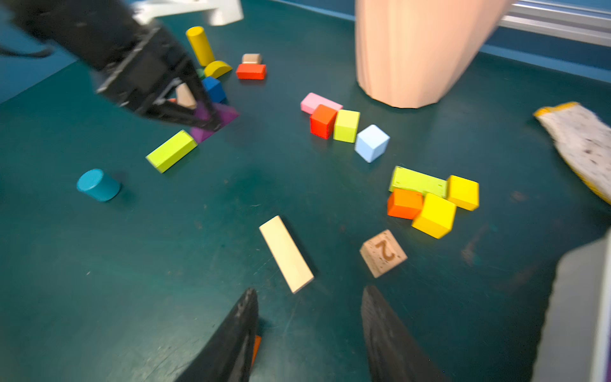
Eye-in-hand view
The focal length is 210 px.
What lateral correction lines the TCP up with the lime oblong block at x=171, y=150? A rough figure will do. left by 8 inches
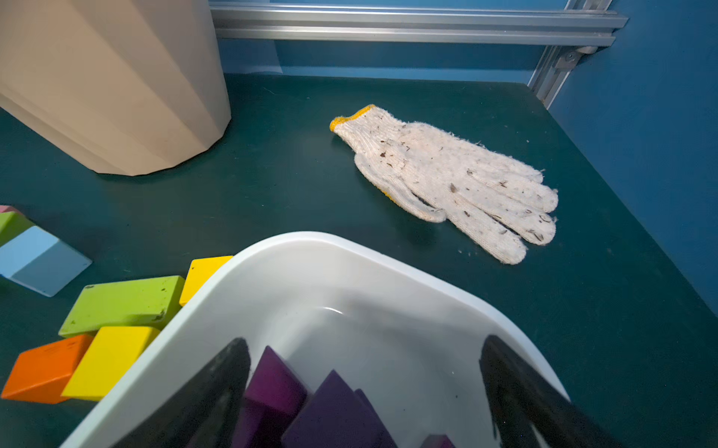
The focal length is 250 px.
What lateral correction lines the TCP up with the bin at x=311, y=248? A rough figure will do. left by 1 inch
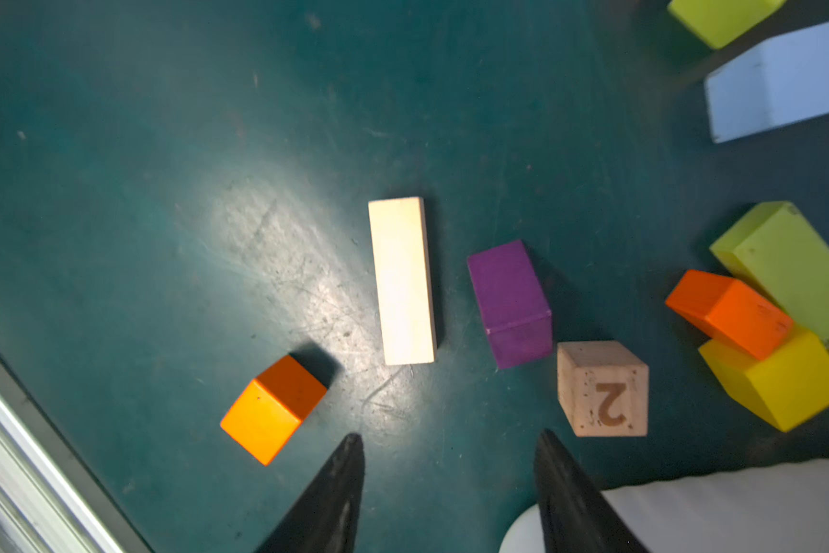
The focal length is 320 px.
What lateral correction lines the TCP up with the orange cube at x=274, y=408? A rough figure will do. left by 3 inches
